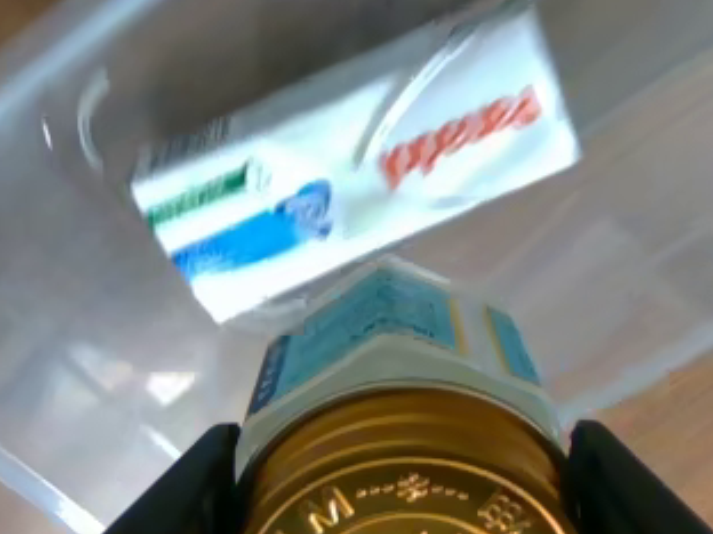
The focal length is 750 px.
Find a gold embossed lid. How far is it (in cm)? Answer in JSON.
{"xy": [405, 494], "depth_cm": 7.4}
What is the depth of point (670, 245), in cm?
27.4
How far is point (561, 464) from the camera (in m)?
0.082
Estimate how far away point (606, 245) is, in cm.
27.1
